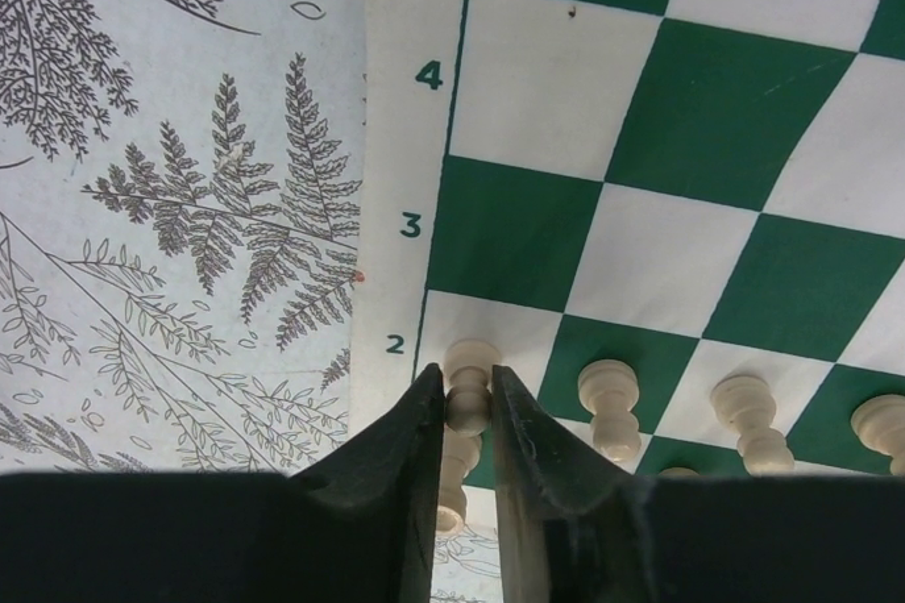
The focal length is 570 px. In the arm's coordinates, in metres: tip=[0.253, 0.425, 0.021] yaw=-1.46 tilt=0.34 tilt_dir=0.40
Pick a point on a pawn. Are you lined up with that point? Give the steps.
Pawn: at (607, 378)
Going straight down, the gripper lands at: (471, 354)
Error right in the picture ≈ 0.037 m
Error up in the picture ≈ -0.004 m
Picture right, in the arm's axes = (cos(yaw), sin(yaw)) = (cos(-1.46), sin(-1.46)) = (0.111, -0.994)
Picture up, in the arm's axes = (-sin(yaw), cos(yaw)) = (0.994, 0.111)
Move = error right × picture right + error up × picture up = 0.037 × (0.111, -0.994) + (-0.004) × (0.994, 0.111) = (0.000, -0.037) m
Target = tip + move = (0.253, 0.425) + (0.000, -0.037) = (0.253, 0.388) m
Length of the move = √(0.000² + (-0.037)²) = 0.037 m
Lined up (within 0.02 m)? 0.037 ≥ 0.02, so no
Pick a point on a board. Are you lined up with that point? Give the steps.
Board: at (697, 165)
Going straight down, the gripper lands at: (471, 354)
Error right in the picture ≈ 0.050 m
Error up in the picture ≈ 0.053 m
Picture right, in the arm's axes = (cos(yaw), sin(yaw)) = (cos(-1.46), sin(-1.46)) = (0.111, -0.994)
Picture up, in the arm's axes = (-sin(yaw), cos(yaw)) = (0.994, 0.111)
Move = error right × picture right + error up × picture up = 0.050 × (0.111, -0.994) + 0.053 × (0.994, 0.111) = (0.058, -0.044) m
Target = tip + move = (0.253, 0.425) + (0.058, -0.044) = (0.311, 0.381) m
Length of the move = √(0.058² + (-0.044)²) = 0.073 m
Lined up (within 0.02 m)? 0.073 ≥ 0.02, so no
